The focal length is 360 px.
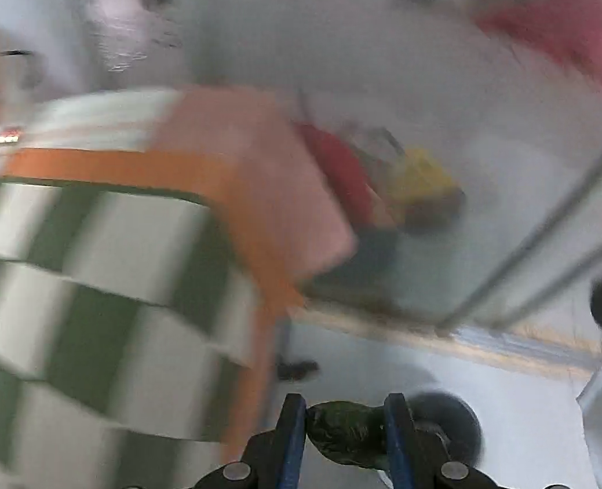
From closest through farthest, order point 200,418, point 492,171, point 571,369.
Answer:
point 200,418 → point 492,171 → point 571,369

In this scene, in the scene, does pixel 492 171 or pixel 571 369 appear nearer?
pixel 492 171

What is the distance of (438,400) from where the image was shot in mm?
731

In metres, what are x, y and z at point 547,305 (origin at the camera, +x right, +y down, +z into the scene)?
(0.624, 0.130, 0.743)

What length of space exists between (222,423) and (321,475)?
70.7cm

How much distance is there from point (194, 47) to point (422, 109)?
327 millimetres

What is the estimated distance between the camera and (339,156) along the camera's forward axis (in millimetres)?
564

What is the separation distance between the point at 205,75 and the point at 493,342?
42.14 inches

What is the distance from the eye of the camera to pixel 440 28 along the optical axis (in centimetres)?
33.2

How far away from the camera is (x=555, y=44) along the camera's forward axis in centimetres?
27.6

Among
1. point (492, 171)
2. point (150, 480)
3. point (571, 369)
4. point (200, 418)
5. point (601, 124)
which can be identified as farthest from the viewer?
point (571, 369)

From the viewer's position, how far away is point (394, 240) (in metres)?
0.705

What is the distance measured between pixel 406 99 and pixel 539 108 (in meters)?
0.175

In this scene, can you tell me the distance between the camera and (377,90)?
1.434 ft

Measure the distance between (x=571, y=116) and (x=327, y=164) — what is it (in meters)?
0.382

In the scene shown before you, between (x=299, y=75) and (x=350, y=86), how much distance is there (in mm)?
71

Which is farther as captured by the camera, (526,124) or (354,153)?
(354,153)

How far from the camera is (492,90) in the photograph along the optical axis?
1.207 feet

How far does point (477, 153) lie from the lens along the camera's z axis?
460 millimetres

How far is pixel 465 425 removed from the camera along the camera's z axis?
68.6cm

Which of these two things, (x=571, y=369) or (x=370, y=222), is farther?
(x=571, y=369)

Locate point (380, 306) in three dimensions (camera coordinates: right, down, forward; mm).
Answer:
(227, 175, 994)

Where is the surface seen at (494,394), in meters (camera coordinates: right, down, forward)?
(0.592, 0.444, 0.904)
